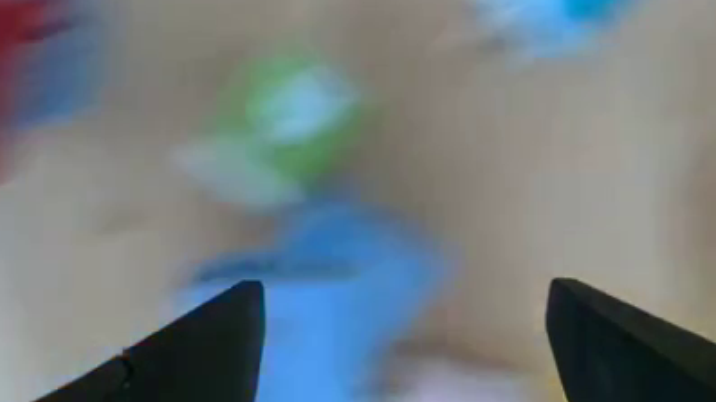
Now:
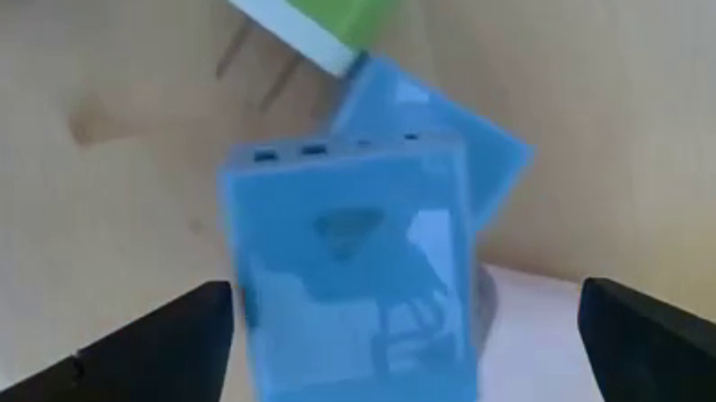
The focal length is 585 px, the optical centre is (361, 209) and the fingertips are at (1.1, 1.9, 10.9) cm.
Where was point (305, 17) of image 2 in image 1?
[265, 167]
